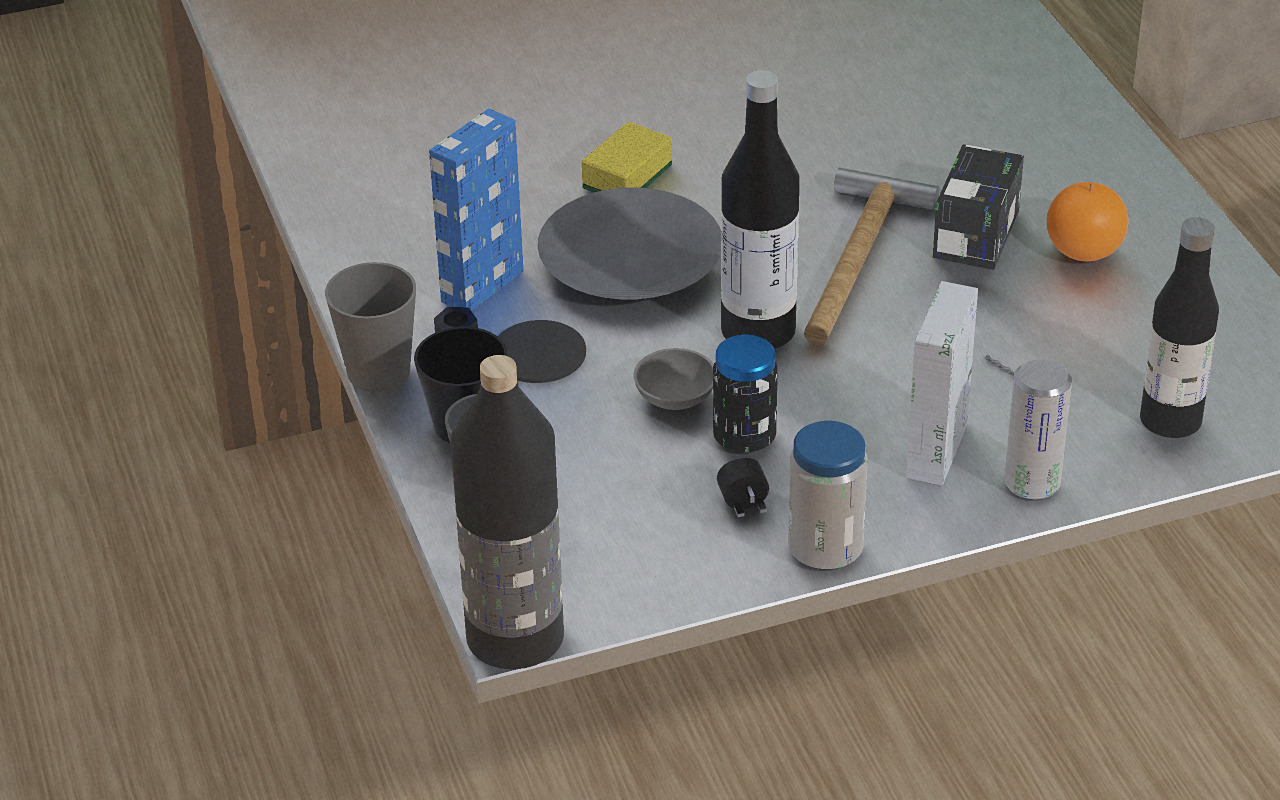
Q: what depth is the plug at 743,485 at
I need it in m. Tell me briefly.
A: The plug at 743,485 is at a depth of 2.58 meters.
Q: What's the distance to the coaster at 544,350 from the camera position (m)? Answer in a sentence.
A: The camera is separated from the coaster at 544,350 by 2.78 meters.
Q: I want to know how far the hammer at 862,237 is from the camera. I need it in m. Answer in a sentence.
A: The hammer at 862,237 lies at roughly 2.88 meters from the camera.
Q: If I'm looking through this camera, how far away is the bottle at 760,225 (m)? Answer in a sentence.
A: The picture puts the bottle at 760,225 at a depth of 2.68 meters.
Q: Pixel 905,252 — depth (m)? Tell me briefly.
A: The depth of pixel 905,252 is 2.90 meters.
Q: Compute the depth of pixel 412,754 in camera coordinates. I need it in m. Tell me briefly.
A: Pixel 412,754 is at a depth of 3.54 meters.
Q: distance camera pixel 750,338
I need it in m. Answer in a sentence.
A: The estimated depth of pixel 750,338 from the camera is 2.63 meters.
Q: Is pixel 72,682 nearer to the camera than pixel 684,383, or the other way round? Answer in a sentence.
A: Between pixel 684,383 and pixel 72,682, the lens is nearest to pixel 684,383.
